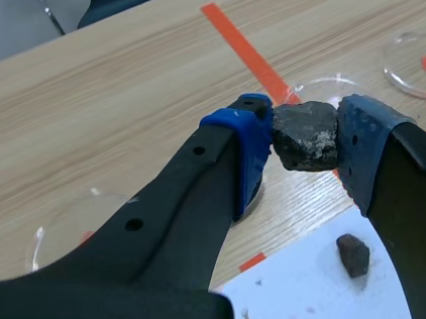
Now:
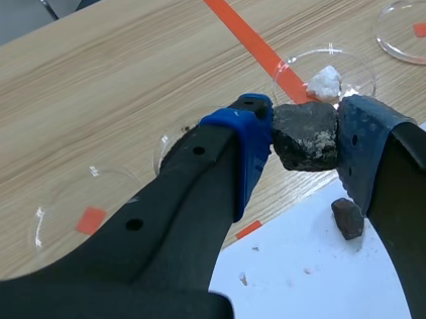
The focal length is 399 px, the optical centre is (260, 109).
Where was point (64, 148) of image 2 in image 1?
[66, 168]
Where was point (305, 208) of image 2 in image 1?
[309, 242]
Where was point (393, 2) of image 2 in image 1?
[400, 34]
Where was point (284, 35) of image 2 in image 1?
[291, 62]
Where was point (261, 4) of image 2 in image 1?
[269, 29]
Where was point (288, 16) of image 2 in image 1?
[295, 43]
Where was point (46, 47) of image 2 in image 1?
[52, 63]
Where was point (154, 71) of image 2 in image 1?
[160, 92]
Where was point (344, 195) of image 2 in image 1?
[349, 230]
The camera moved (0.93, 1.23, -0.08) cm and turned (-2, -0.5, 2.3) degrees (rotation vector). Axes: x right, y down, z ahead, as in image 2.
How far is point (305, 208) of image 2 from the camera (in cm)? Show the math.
In image 1: (309, 242)
Lens distortion: small
Corrected for the turn = (309, 242) rotated by (2, 0.5, -2.3) degrees = (317, 225)
Disparity in y = 225 - 208 = 17 px
Pixels from centre = 225 - 109 = 116 px
Depth = (focal length × move down - pixels from centre × move ahead) / disparity = (399 × 1.23 - 116 × (-0.08)) / 17 = (490.77 - (-9.28)) / 17 = 500.05 / 17 = 29.4 cm
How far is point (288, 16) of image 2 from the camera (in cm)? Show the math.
In image 1: (295, 43)
Lens distortion: small
Corrected for the turn = (295, 43) rotated by (2, 0.5, -2.3) degrees = (296, 27)
Disparity in y = 27 - 16 = 11 px
Pixels from centre = 27 - 109 = -82 px
Depth = (focal length × move down - pixels from centre × move ahead) / disparity = (399 × 1.23 - (-82) × (-0.08)) / 11 = (490.77 - 6.56) / 11 = 484.21 / 11 = 44.0 cm
